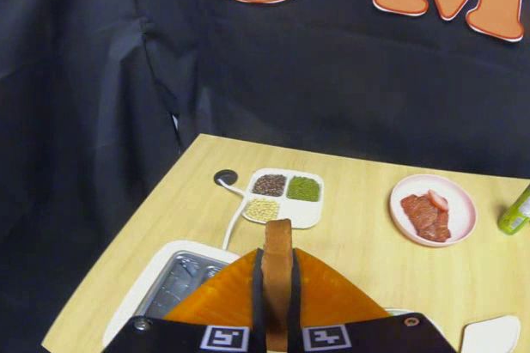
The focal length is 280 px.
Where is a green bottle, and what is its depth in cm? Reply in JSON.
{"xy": [508, 222], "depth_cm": 43.5}
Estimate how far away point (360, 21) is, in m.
0.561
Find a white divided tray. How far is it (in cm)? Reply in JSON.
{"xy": [301, 210], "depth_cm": 51.4}
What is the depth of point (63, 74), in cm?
57.6
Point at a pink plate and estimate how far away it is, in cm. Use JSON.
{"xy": [417, 183], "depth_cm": 57.0}
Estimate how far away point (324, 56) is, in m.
0.656
